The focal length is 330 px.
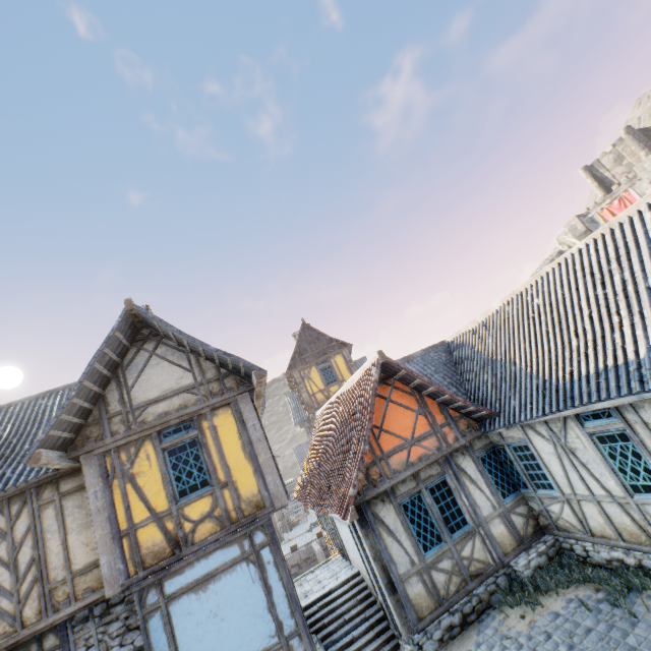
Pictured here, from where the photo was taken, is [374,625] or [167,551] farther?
[374,625]

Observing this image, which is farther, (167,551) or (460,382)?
(460,382)

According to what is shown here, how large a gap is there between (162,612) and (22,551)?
3.65 meters

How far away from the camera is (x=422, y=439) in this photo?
8.60 metres

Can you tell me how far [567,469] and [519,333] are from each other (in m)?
3.42

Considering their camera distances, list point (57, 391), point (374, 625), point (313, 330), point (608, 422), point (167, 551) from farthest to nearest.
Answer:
point (313, 330), point (57, 391), point (374, 625), point (167, 551), point (608, 422)

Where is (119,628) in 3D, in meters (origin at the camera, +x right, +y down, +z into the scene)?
(-4.82, 7.08, 7.61)

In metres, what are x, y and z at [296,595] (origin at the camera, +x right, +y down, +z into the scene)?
(-0.65, 6.04, 7.28)

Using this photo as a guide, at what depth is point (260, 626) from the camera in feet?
22.8

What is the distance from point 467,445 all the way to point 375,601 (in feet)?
15.4

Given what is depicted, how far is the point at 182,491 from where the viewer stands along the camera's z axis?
773 cm

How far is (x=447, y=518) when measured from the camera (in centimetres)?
841

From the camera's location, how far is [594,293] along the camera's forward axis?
690cm

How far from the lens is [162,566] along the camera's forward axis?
7.04m

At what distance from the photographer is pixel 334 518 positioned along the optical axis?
33.4 feet

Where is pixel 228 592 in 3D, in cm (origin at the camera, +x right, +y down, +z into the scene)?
(-211, 580, 707)

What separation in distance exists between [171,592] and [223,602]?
43.7 inches

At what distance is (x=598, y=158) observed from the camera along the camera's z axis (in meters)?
36.2

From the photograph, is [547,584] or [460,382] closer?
[547,584]

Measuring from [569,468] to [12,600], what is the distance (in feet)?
41.4

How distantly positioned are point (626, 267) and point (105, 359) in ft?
37.7

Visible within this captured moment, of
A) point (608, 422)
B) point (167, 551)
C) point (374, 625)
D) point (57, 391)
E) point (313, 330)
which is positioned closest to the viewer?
point (608, 422)

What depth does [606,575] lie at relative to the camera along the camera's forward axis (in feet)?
22.1
